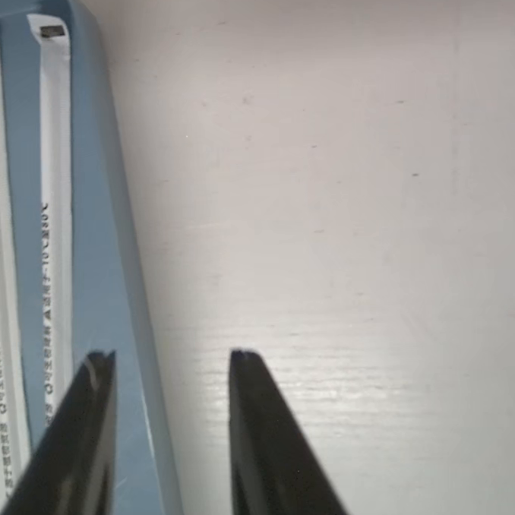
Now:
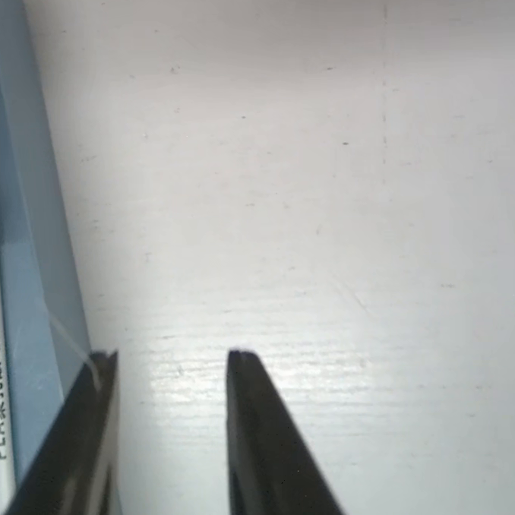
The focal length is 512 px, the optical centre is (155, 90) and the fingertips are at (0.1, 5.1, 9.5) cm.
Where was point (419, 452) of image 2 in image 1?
[483, 478]
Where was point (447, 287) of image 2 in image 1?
[514, 316]
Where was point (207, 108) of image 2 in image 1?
[279, 135]
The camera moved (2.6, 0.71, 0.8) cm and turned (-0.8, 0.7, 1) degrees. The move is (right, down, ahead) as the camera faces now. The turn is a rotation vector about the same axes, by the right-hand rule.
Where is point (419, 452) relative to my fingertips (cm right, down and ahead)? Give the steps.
Match in image 1: (483, 478)
Lens distortion: small
Without the rotation = (483, 478) rotated by (0.8, -0.7, -1) degrees = (477, 458)
Disparity in x = 477 - 419 = 58 px
Pixels from centre = 477 - 155 = 322 px
Depth = (focal length * move right - pixels from centre * move ahead) / disparity = (512 * 2.6 - 322 * 0.8) / 58 = (1331.2 - 257.6) / 58 = 1073.6 / 58 = 18.5 cm
Right of the camera ~ 9.6 cm
Down from the camera ~ 12.2 cm
Offset = (right, down, depth) - fingertips = (9.6, 12.2, 18.5) - (0.1, 5.1, 9.5) = (9.5, 7.1, 9.0) cm
Would the fingertips close on that exact spot? no
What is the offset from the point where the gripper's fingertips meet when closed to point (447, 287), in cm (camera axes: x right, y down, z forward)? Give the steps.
Match in image 1: (514, 316)
Lens distortion: small
Without the rotation = (514, 316) rotated by (0.8, -0.7, -1) degrees = (506, 300)
Disparity in x = 506 - 447 = 59 px
Pixels from centre = 506 - 155 = 351 px
Depth = (focal length * move right - pixels from centre * move ahead) / disparity = (512 * 2.6 - 351 * 0.8) / 59 = (1331.2 - 280.8) / 59 = 1050.4 / 59 = 17.8 cm
Right of the camera ~ 10.2 cm
Down from the camera ~ 6.4 cm
Offset = (right, down, depth) - fingertips = (10.2, 6.4, 17.8) - (0.1, 5.1, 9.5) = (10.1, 1.3, 8.3) cm
Would the fingertips close on that exact spot? no
